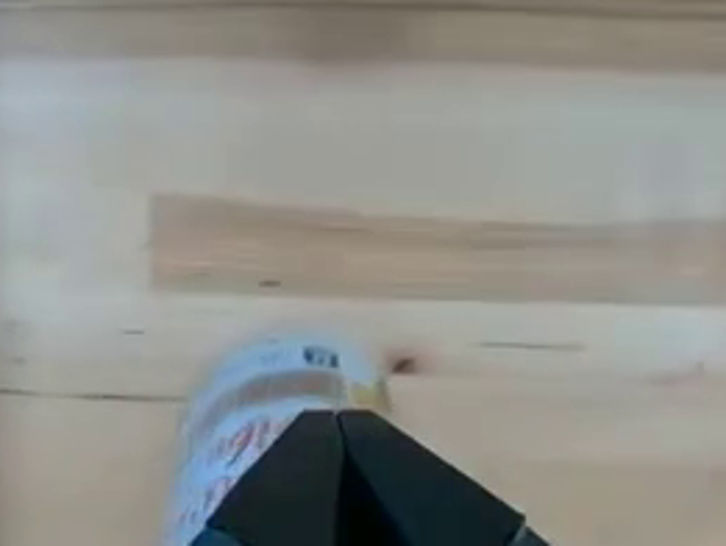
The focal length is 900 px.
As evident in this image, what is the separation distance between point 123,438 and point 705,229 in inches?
6.16

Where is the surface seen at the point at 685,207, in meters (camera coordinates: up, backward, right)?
(0.016, -0.230, 0.078)

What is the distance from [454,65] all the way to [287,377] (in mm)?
83

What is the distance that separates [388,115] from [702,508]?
137 millimetres

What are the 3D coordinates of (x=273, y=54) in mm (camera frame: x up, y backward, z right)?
(51, -211, -21)

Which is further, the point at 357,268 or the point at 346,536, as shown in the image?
the point at 357,268

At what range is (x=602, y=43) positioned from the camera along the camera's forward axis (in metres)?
0.217

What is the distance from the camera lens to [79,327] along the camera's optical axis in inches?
8.80

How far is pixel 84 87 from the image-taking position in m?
0.208

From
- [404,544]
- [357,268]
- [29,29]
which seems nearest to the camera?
[404,544]

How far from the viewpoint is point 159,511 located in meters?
0.239

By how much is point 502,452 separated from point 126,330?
104 mm

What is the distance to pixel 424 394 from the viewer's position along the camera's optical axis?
237 millimetres

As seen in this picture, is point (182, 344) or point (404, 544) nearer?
point (404, 544)

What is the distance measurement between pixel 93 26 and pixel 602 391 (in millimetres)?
156

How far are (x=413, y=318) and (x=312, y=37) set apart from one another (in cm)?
7.3

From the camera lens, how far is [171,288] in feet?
0.732

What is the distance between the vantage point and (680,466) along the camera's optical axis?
0.249 meters

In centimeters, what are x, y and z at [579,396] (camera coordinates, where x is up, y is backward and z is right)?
(-3.2, -24.1, 5.5)

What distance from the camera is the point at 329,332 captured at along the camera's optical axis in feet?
0.754

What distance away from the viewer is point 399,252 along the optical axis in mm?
226

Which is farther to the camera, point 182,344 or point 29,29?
point 182,344

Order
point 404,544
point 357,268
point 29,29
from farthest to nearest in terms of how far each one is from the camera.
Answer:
point 357,268
point 29,29
point 404,544
